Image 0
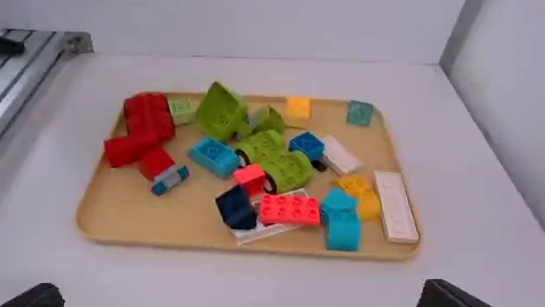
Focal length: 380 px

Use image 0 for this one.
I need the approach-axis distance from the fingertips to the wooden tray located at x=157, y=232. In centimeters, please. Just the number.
26.5
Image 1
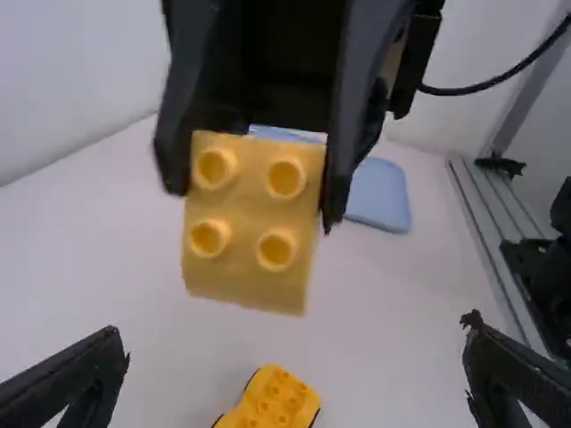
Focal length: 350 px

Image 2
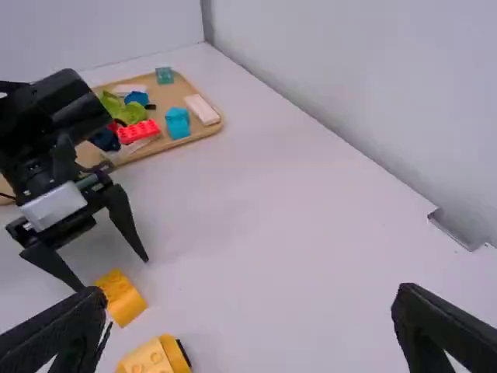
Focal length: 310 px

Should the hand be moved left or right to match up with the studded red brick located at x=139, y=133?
left
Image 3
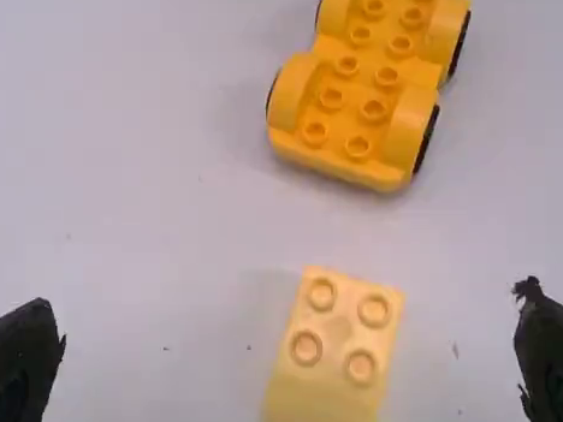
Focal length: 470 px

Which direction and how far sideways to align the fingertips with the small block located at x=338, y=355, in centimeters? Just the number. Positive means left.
-1.4
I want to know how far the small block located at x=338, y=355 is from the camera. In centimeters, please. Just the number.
12.7
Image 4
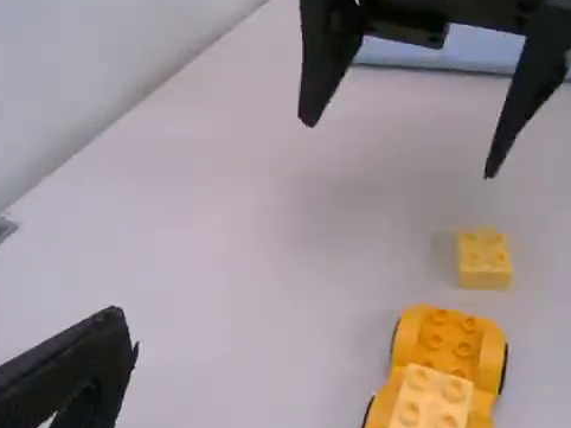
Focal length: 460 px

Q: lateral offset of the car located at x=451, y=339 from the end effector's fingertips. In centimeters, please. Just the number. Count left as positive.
-5.1
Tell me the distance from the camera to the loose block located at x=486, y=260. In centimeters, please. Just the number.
29.5
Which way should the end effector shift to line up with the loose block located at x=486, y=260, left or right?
right
